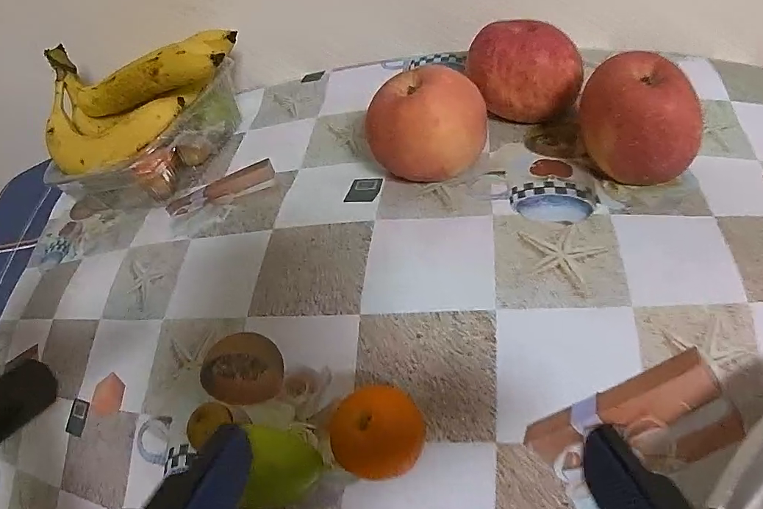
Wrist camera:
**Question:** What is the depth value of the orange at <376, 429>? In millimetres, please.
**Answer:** Roughly 166 mm.

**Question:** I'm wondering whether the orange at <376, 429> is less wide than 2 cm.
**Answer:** no

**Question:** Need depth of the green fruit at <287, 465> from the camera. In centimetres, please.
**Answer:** Roughly 16.9 cm.

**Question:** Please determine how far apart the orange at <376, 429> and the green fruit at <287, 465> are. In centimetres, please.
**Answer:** I get 4.1 cm.

